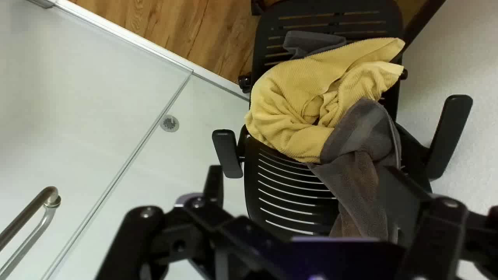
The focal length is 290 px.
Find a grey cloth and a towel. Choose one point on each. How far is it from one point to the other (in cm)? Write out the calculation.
Grey cloth: at (305, 44), depth ≈ 82.7 cm
Towel: at (305, 93), depth ≈ 85.7 cm
Offset across the image ≈ 13.9 cm
Depth offset = 85.7 - 82.7 = 3.0 cm
Distance = √(offset across the image² + depth offset²) = √(13.9² + 3.0²) = 14.2 cm
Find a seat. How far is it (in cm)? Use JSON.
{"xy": [291, 202], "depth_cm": 75.9}
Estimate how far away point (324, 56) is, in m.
0.82
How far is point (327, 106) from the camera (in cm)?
87.0
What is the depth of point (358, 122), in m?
0.79
